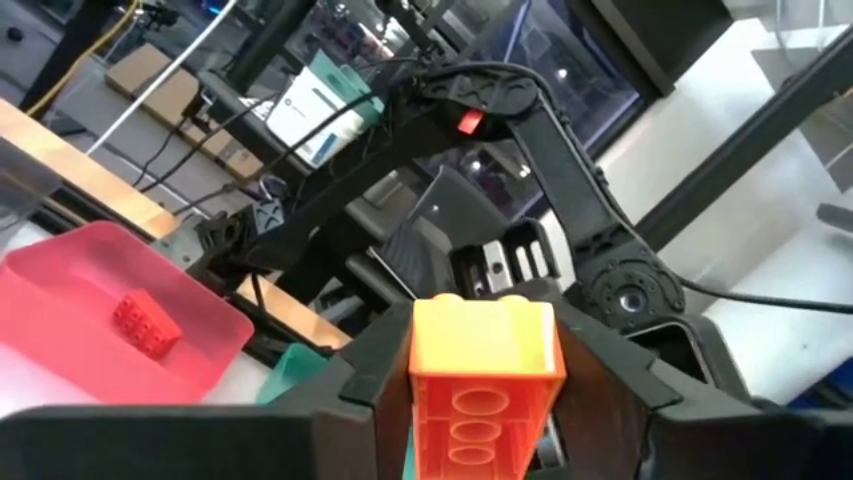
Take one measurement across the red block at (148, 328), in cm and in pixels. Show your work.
Real size ~ 6.9 cm
Edge pixels: (121, 301), (169, 349)
Apparent size = sqrt((169 - 121)**2 + (349 - 301)**2) = 68 px
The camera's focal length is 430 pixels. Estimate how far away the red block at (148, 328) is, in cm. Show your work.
Depth = focal length * real size / apparent size = 430 * 6.9 / 68 = 43.6 cm
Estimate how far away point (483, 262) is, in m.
0.239
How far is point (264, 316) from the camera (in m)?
0.577
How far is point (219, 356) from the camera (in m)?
0.463
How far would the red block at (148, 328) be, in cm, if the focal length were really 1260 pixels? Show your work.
Depth = focal length * real size / apparent size = 1260 * 6.9 / 68 = 127.9 cm
